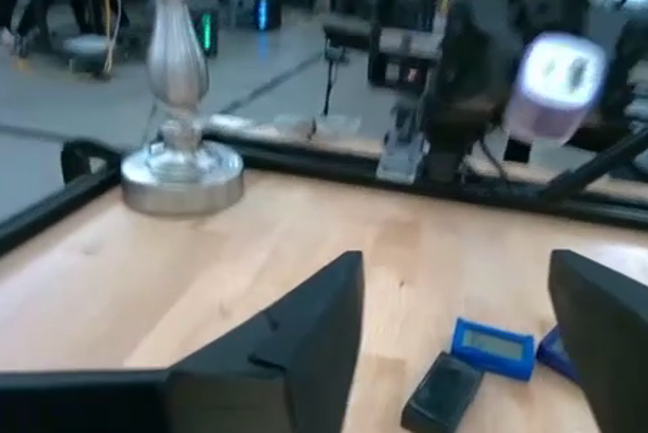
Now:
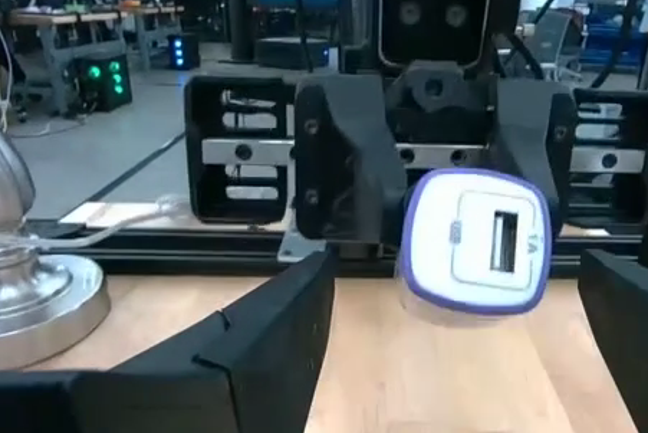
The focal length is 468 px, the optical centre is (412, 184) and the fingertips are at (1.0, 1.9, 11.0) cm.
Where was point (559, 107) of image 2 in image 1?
[630, 32]
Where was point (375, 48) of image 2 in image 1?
out of view
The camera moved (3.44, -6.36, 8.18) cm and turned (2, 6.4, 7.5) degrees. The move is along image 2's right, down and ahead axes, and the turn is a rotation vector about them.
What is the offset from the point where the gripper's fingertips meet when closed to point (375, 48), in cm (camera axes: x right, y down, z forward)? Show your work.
Same point in image 1: out of view, so can't triangulate
Depth by eye ≈ 19.2 cm
Right of the camera = (x − centre x) × depth ÷ focal length = (375 − 412) × 19.2 ÷ 468 = -1.5 cm
Down from the camera = (y − centre y) × depth ÷ focal length = (48 − 184) × 19.2 ÷ 468 = -5.6 cm
Offset = (right, down, depth) − fingertips = (-1.5, -5.6, 19.2) − (1.0, 1.9, 11.0) = (-2.5, -7.5, 8.2) cm
If I closed now, would that point be between the fingertips? no
